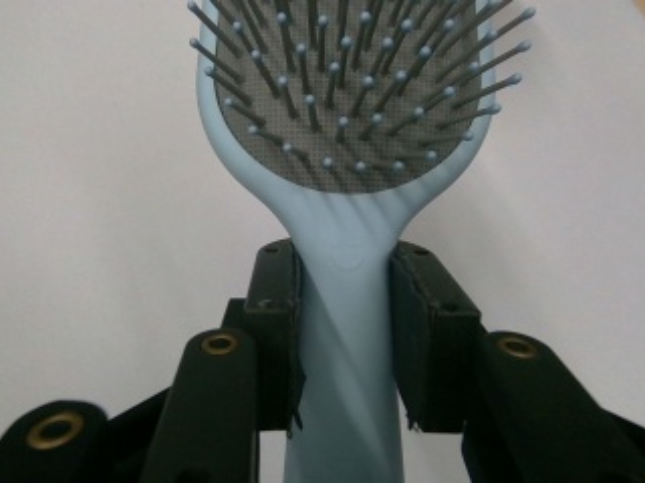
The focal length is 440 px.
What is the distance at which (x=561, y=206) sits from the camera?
0.277 meters

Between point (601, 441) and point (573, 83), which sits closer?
point (601, 441)

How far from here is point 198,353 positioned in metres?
0.066

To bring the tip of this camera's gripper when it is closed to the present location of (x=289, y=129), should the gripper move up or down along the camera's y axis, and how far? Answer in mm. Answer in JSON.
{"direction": "up", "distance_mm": 31}

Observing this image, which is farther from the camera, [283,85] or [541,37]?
[541,37]

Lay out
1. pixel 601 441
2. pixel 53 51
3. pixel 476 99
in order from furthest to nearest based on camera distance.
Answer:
pixel 53 51 > pixel 476 99 > pixel 601 441

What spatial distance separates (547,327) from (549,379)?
213mm

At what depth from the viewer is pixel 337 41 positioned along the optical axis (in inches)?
3.70

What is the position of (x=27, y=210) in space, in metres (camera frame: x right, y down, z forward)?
(-0.160, -0.017, 0.227)

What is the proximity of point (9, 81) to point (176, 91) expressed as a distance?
0.319ft

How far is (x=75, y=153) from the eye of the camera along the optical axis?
240mm

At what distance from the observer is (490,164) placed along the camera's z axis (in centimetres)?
27.8

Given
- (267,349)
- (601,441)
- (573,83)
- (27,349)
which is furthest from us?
(573,83)

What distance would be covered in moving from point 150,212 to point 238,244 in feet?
0.172

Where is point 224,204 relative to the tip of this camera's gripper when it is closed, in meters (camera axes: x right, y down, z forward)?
(-0.058, -0.027, 0.132)

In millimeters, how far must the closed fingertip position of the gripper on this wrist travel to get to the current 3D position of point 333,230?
19

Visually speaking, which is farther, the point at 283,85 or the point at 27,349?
the point at 27,349

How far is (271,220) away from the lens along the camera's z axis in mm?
245

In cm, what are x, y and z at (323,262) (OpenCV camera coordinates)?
(0.0, 0.5, 9.4)

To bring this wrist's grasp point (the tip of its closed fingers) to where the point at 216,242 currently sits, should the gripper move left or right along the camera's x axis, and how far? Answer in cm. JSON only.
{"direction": "left", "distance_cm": 6.0}

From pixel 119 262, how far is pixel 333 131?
173mm

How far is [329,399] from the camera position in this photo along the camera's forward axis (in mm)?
86

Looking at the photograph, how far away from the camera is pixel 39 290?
21.6 centimetres

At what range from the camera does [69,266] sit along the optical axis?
22.2cm

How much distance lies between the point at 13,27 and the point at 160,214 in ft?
0.511

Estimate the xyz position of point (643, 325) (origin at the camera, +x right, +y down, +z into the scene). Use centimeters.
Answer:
(18.4, 4.8, 26.0)

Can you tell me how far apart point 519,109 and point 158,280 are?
250 millimetres
